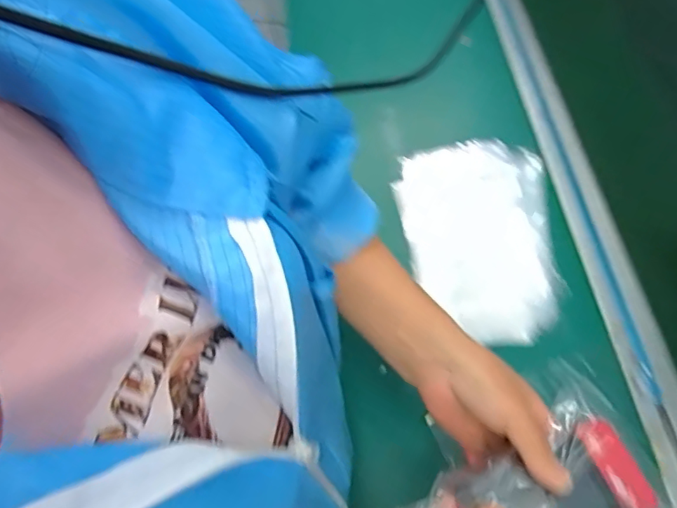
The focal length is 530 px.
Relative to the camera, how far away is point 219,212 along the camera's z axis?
0.735 feet

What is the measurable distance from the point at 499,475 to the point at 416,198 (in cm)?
35.6

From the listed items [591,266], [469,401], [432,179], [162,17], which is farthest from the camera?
[432,179]

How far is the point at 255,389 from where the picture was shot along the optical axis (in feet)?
0.79

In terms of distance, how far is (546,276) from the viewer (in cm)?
57.1

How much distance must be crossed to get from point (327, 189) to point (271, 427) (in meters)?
0.17

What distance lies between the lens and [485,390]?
36.1 cm

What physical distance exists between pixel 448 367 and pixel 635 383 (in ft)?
0.86

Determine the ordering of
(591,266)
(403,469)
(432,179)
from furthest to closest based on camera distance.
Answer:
(432,179) → (591,266) → (403,469)

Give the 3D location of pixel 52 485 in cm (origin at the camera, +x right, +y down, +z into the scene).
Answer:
(-8.8, 7.1, 16.1)

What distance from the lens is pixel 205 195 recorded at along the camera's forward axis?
0.22 metres

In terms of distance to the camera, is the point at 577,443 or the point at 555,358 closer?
the point at 577,443

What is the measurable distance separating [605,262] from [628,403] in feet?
0.49

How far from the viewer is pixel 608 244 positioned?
58.9cm

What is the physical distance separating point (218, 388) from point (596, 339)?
440 millimetres

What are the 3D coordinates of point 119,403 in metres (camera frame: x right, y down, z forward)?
(-0.081, 0.055, 0.196)

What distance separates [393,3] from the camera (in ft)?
3.85

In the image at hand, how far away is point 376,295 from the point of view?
381mm

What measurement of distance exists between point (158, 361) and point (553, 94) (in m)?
0.66

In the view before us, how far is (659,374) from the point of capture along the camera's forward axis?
0.52 m

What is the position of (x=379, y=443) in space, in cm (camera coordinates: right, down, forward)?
(3.8, 17.7, 50.0)

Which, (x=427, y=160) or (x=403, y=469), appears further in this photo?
(x=427, y=160)

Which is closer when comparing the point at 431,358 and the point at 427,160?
the point at 431,358
